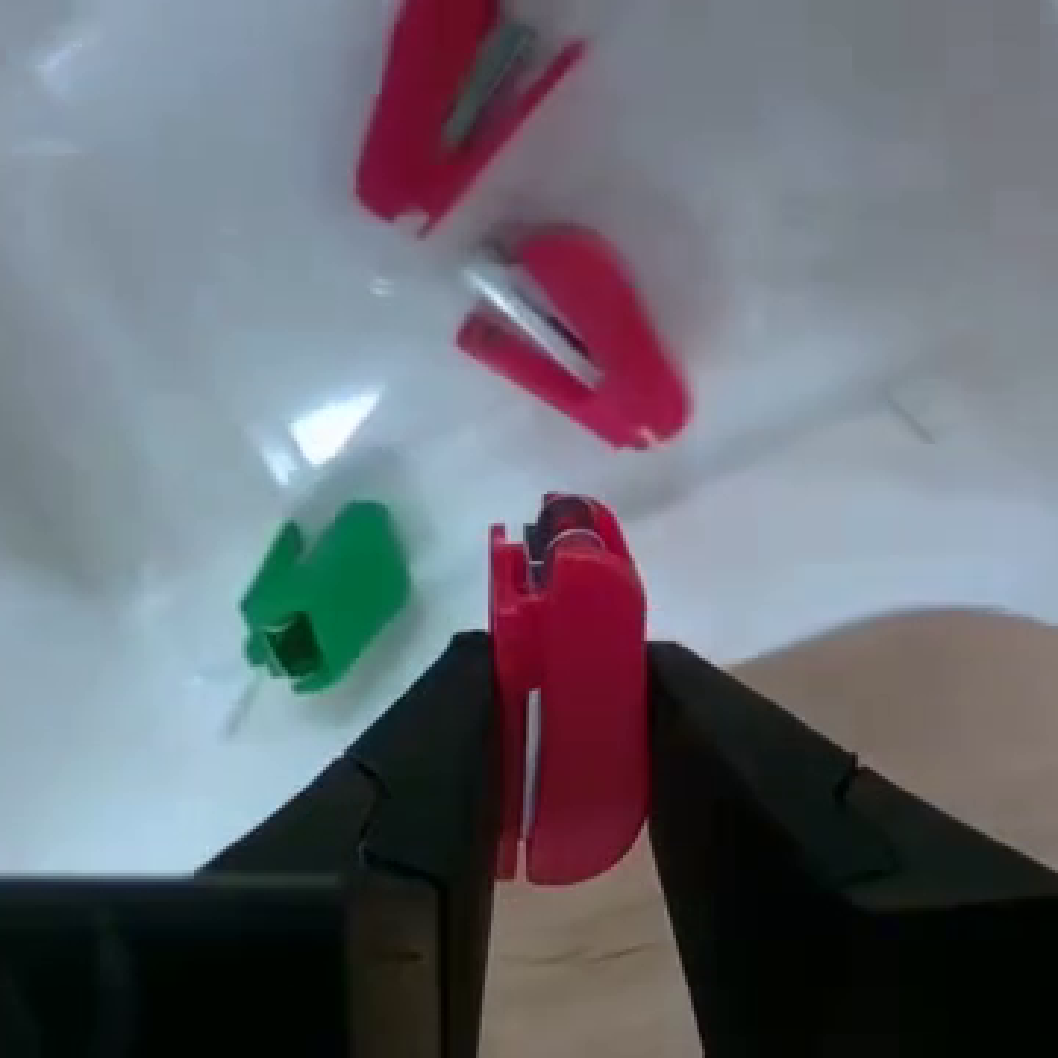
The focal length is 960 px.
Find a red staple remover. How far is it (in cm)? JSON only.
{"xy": [559, 700], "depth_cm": 9.2}
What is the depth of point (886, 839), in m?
0.063
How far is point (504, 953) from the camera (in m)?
0.248
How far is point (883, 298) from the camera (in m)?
0.167
